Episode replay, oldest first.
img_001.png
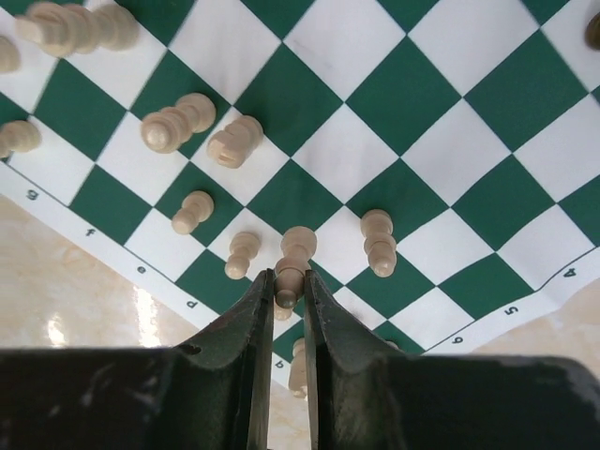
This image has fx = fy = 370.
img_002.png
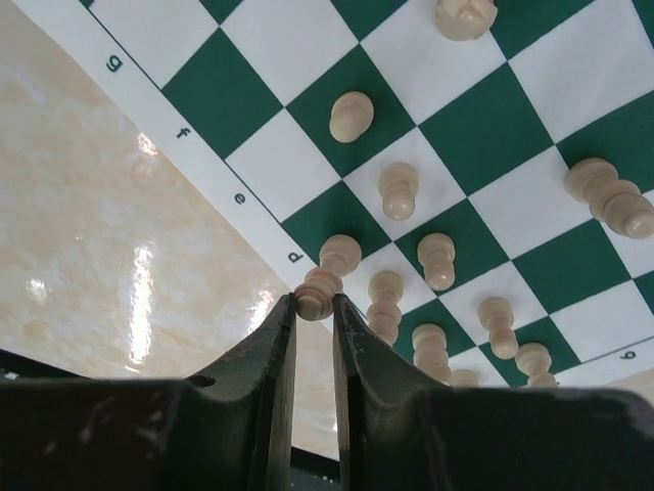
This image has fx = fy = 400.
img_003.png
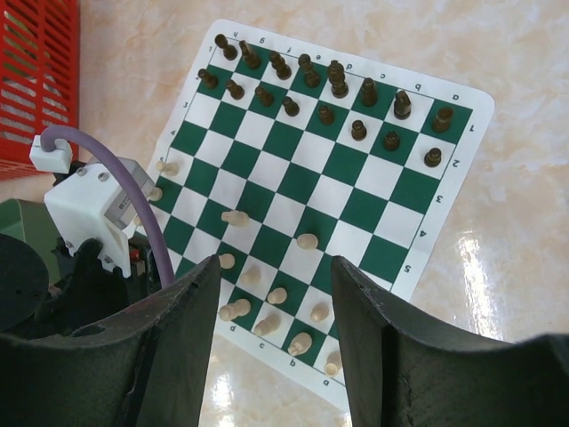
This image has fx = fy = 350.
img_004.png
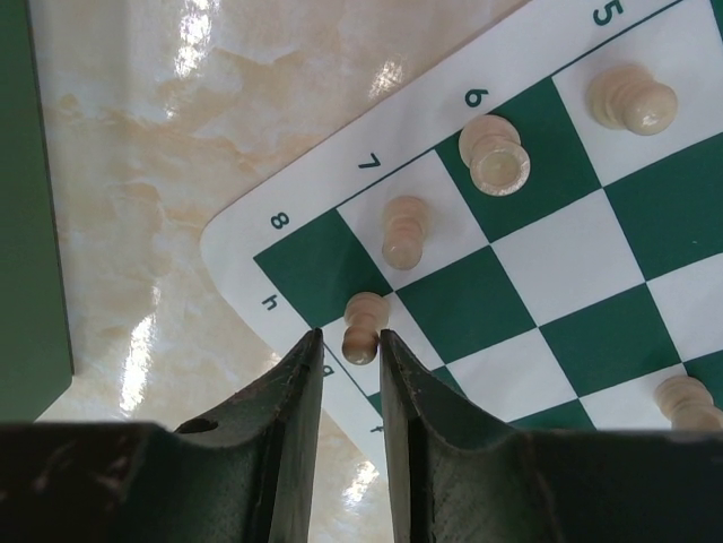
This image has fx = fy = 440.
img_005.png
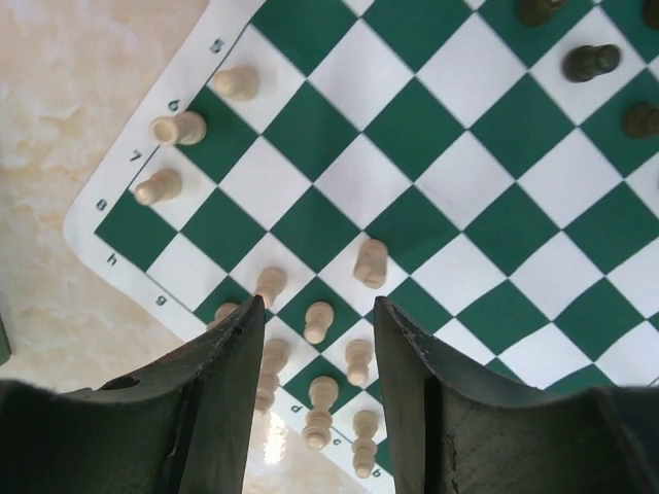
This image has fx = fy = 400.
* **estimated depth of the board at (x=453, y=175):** 8.1 inches
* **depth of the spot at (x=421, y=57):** 7.5 inches
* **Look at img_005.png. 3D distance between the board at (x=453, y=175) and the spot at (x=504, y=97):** 1.7 inches
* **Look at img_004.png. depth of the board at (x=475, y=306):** 6.2 inches
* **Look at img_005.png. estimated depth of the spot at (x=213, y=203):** 8.8 inches
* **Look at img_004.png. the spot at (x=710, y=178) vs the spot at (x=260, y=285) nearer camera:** the spot at (x=710, y=178)
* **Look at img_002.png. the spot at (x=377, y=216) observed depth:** 7.0 inches
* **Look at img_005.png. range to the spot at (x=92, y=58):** 8.1 inches
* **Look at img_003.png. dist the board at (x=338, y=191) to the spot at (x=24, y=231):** 14.3 inches
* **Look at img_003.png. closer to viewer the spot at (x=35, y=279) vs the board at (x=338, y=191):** the spot at (x=35, y=279)
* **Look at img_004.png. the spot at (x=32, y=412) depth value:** 7.1 inches
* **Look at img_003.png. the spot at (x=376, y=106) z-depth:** 14.1 inches
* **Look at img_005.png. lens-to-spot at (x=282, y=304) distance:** 9.5 inches
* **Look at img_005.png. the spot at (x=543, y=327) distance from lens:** 9.0 inches
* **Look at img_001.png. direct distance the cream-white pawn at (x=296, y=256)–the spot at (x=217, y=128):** 3.0 inches
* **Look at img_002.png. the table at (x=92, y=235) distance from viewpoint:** 8.2 inches
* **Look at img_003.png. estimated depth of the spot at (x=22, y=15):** 16.4 inches
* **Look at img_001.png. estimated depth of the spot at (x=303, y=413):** 11.1 inches
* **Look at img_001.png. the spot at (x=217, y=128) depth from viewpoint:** 7.1 inches
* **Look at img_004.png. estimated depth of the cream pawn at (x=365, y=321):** 5.9 inches
